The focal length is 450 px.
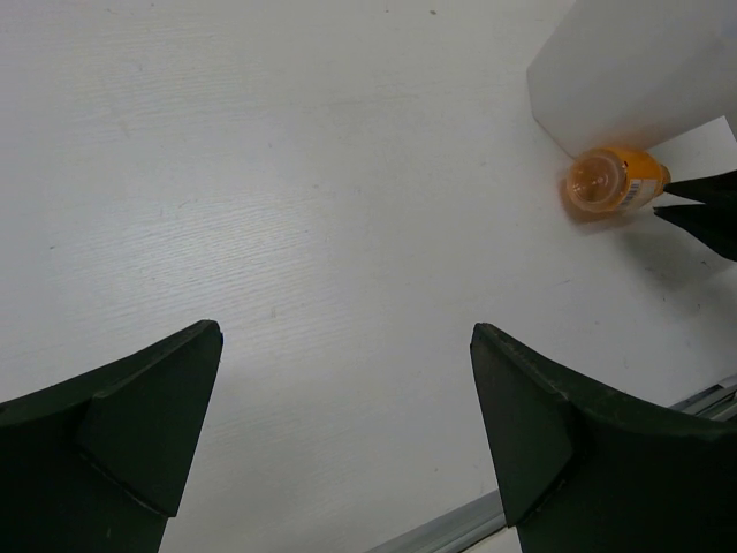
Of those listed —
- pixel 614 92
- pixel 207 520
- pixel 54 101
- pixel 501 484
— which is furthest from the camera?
pixel 614 92

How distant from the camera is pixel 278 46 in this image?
1.391 ft

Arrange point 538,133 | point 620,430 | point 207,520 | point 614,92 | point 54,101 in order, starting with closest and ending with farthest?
1. point 620,430
2. point 207,520
3. point 54,101
4. point 614,92
5. point 538,133

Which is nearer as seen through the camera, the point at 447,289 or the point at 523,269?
the point at 447,289

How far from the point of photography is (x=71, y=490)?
7.5cm

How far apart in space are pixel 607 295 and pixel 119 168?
48.1cm

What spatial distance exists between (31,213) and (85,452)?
0.331 m

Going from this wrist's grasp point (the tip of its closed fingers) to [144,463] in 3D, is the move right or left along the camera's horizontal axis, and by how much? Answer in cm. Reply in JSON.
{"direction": "left", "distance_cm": 4.3}

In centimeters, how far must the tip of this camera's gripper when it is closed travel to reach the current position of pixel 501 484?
6.4

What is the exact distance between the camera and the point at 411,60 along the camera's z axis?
0.466m

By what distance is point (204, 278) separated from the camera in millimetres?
360

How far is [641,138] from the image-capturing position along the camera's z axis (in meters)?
0.416

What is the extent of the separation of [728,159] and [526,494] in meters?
0.682

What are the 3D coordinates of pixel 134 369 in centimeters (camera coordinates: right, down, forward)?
(-5.0, 2.0, 10.0)

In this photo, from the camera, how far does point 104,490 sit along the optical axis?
8.5cm

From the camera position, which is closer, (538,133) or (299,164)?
(299,164)

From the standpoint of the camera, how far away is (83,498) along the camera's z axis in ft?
0.258

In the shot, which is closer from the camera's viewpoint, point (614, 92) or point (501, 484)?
point (501, 484)

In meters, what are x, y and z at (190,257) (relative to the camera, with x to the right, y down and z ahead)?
(-0.135, -0.019, 0.361)

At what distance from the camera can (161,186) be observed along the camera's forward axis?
0.366 meters

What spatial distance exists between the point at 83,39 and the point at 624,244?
1.844 feet

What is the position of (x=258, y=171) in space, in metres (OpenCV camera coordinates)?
(-0.088, -0.095, 0.392)

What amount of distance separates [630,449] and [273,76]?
0.429 m

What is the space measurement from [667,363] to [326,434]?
377 millimetres

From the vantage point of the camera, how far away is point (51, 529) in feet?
0.239

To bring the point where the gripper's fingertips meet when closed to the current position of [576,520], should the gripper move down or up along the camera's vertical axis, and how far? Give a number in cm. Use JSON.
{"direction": "down", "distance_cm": 2.5}

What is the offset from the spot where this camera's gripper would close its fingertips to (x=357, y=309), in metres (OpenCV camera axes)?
(0.003, 0.008, 0.243)
